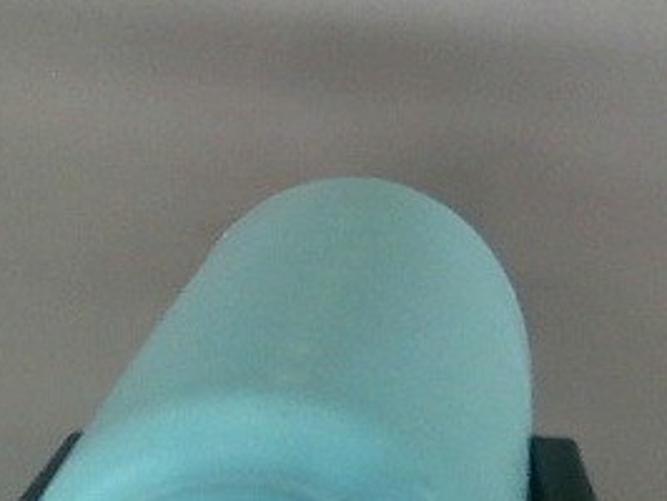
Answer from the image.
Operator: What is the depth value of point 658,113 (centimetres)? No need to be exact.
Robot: About 40 cm.
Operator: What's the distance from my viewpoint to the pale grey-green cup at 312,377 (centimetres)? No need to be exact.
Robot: About 12 cm.
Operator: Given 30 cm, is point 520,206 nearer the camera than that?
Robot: No.
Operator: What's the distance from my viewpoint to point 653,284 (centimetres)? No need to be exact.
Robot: About 43 cm.
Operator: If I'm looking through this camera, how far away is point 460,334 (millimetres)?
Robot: About 144 mm.
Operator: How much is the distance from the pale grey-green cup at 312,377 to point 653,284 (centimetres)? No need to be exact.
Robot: About 35 cm.
